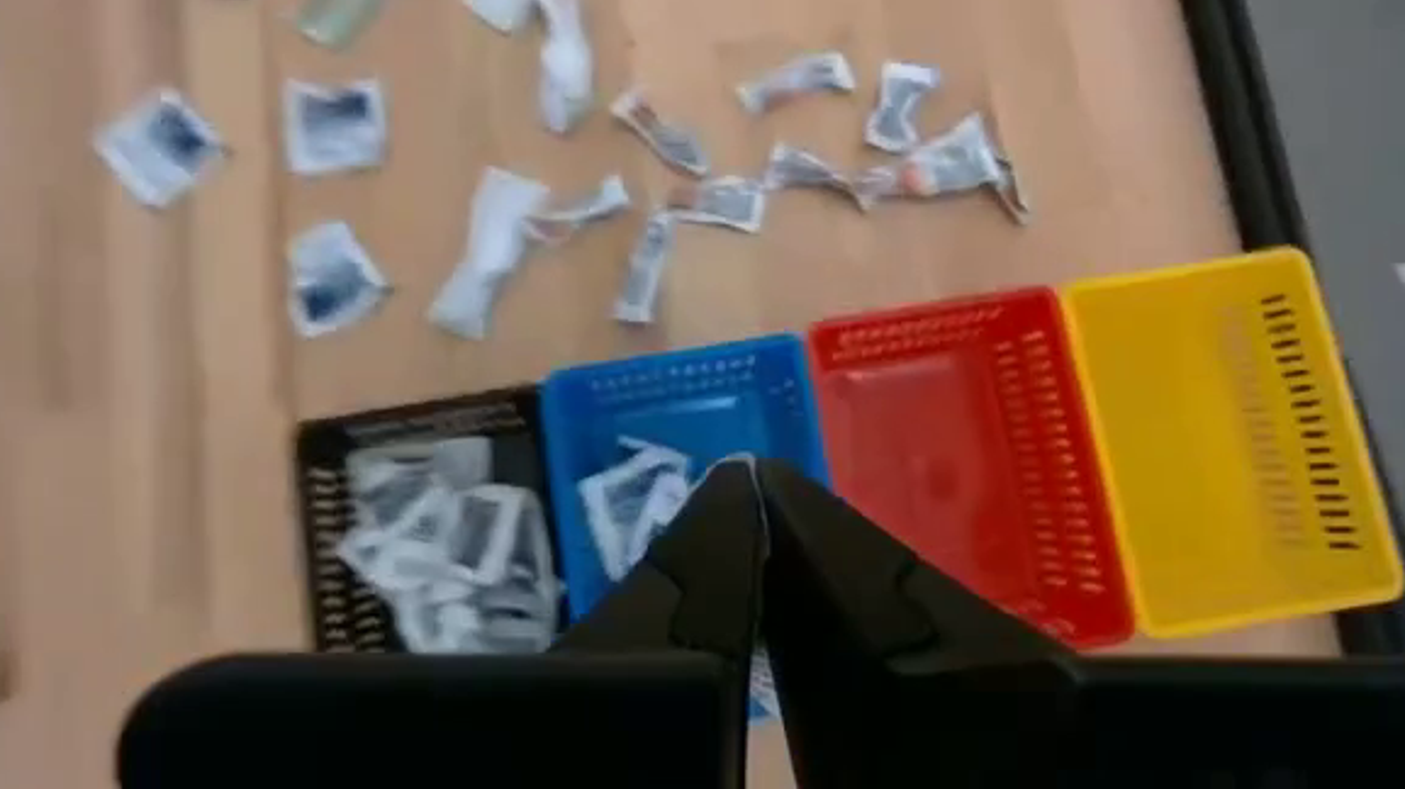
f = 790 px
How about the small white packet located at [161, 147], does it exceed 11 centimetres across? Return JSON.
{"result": false}
